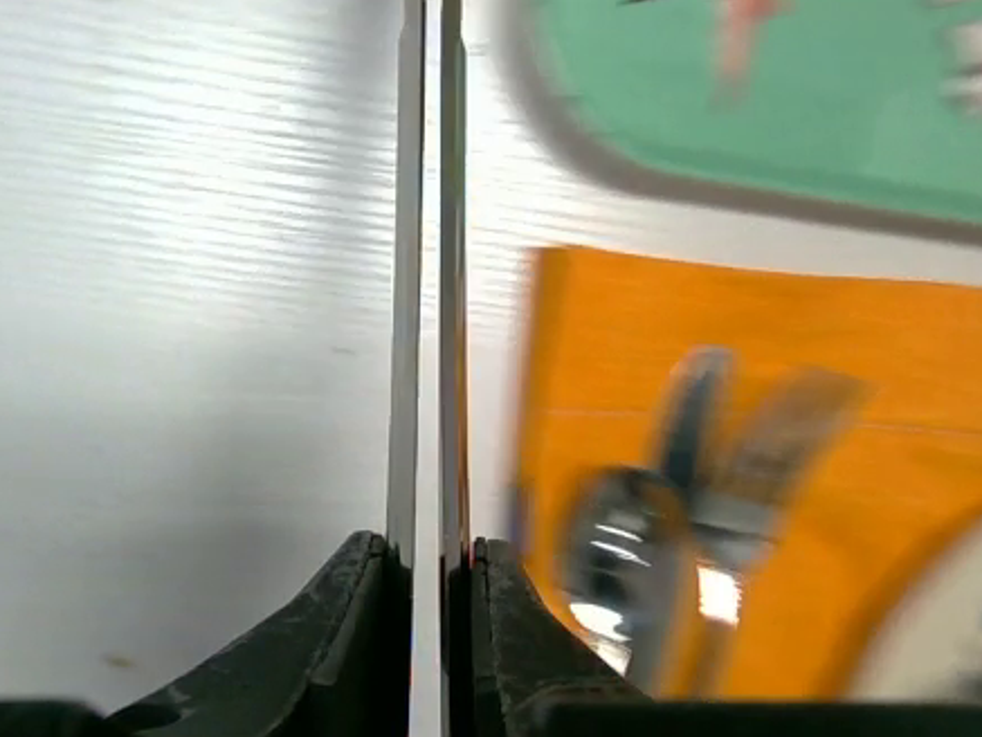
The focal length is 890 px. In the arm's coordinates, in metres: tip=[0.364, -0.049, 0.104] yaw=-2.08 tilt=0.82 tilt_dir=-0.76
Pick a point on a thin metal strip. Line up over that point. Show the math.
Thin metal strip: pixel (410, 250)
Going straight down, the gripper lands at: (361, 491)
Offset right in the picture ≈ 0.013 m
Offset up in the picture ≈ 0.063 m
Picture right, in the arm's axes = (cos(yaw), sin(yaw)) = (cos(-2.08), sin(-2.08)) = (-0.487, -0.873)
Picture up, in the arm's axes = (-sin(yaw), cos(yaw)) = (0.873, -0.487)
Move = offset right · picture right + offset up · picture up = 0.013 · (-0.487, -0.873) + 0.063 · (0.873, -0.487) = (0.049, -0.042) m
New position = tip + move = (0.364, -0.049) + (0.049, -0.042) = (0.413, -0.091) m
Length of the move = √(0.049² + (-0.042)²) = 0.065 m
Lined up already (within 0.02 m)? 0.065 ≥ 0.02, so no
